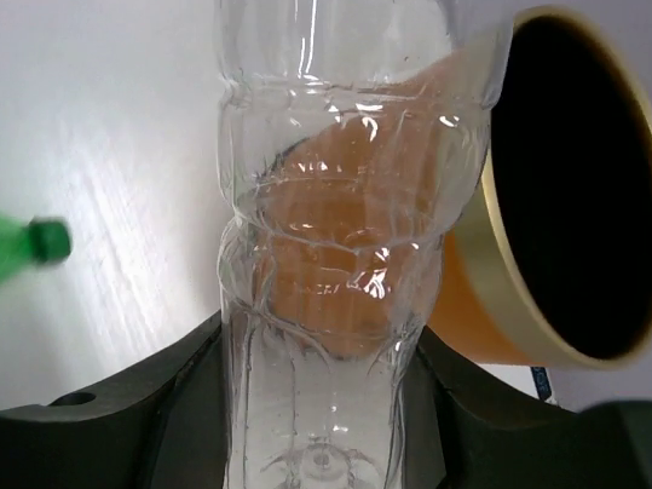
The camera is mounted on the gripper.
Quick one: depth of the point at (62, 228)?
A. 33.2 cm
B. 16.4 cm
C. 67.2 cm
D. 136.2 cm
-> A. 33.2 cm
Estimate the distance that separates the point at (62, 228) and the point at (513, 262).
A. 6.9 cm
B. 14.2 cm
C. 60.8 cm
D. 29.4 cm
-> D. 29.4 cm
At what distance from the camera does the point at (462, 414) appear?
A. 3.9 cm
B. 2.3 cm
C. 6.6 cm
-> C. 6.6 cm
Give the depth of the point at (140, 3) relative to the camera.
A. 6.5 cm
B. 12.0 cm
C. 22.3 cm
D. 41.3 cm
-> D. 41.3 cm
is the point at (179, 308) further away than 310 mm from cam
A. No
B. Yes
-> B. Yes
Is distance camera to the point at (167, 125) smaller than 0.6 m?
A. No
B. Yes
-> B. Yes
